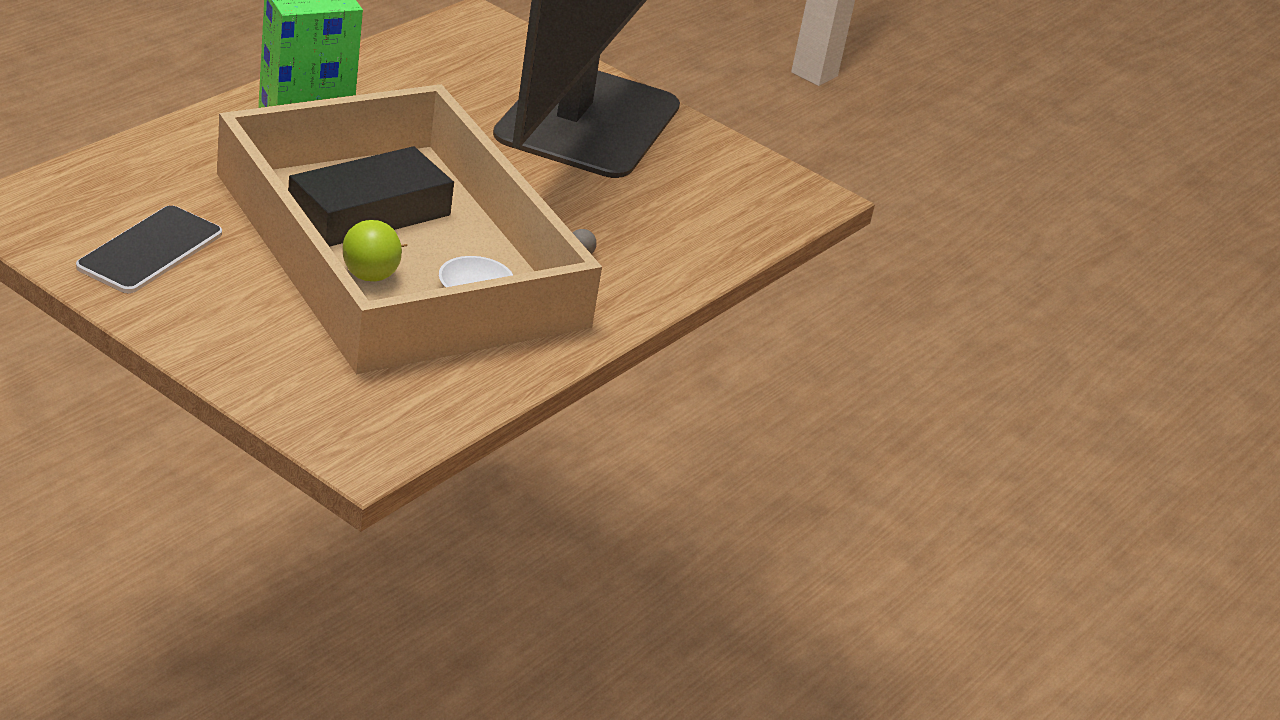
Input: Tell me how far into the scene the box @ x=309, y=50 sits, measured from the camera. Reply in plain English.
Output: The picture puts the box @ x=309, y=50 at a depth of 2.37 m.
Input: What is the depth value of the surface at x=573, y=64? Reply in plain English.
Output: The surface at x=573, y=64 is at a depth of 2.39 m.
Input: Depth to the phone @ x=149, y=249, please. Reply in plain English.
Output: The phone @ x=149, y=249 has a depth from the camera of 2.18 m.
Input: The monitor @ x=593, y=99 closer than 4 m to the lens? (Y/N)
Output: Y
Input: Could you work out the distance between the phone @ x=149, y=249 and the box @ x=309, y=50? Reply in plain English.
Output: The real-world distance between the phone @ x=149, y=249 and the box @ x=309, y=50 is approximately 0.32 m.
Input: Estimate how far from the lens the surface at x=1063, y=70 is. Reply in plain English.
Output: The surface at x=1063, y=70 appears at a camera distance of 4.66 m.
